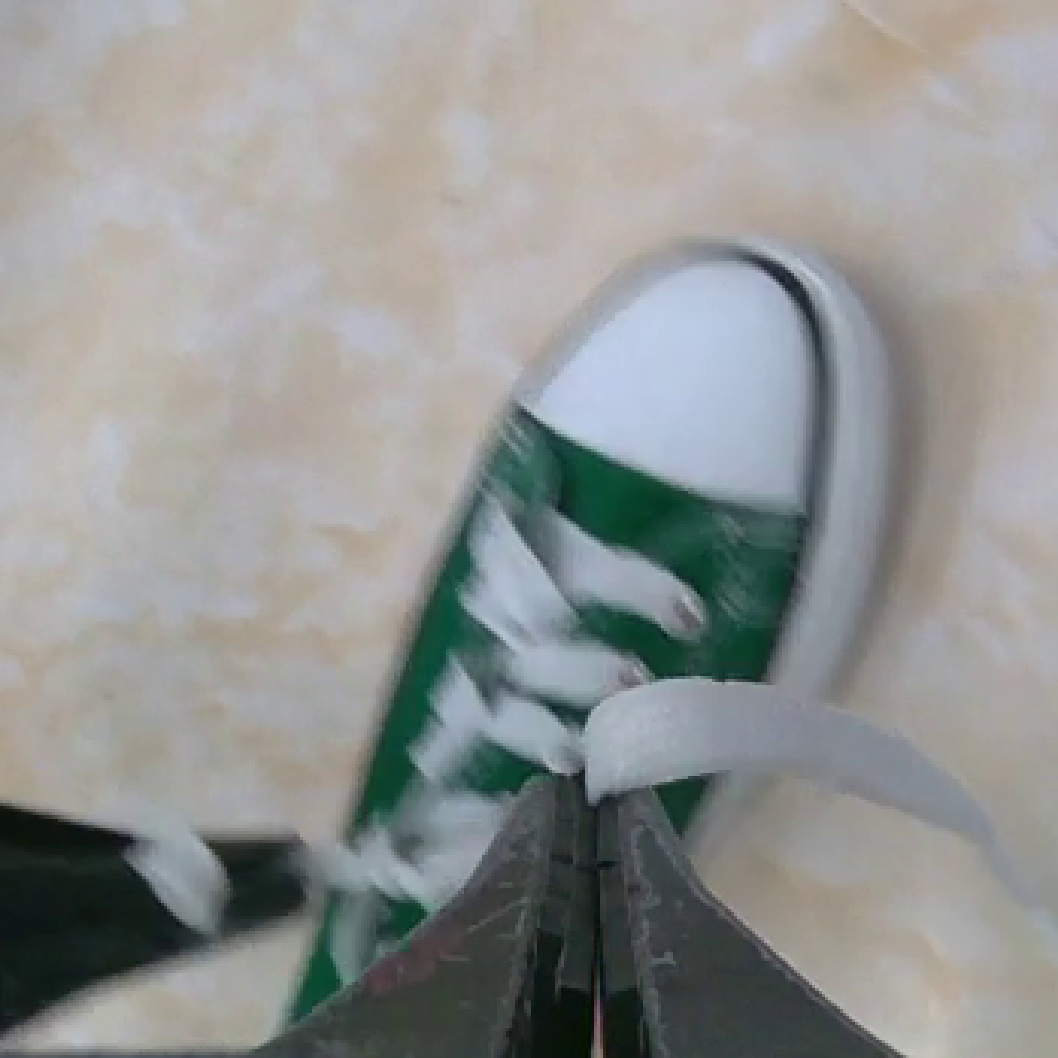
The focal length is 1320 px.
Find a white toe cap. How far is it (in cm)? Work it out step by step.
Location: (686, 386)
Edge pixels: (656, 477), (739, 259)
Apparent span = √((739 - 656)² + (477 - 259)²) = 233 px
Actual span ≈ 4.8 cm
Depth = focal length · actual span / apparent span = 1320 · 4.8 / 233 = 27.2 cm
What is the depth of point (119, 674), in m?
0.362
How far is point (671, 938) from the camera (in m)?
0.095
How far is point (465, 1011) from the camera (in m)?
0.082
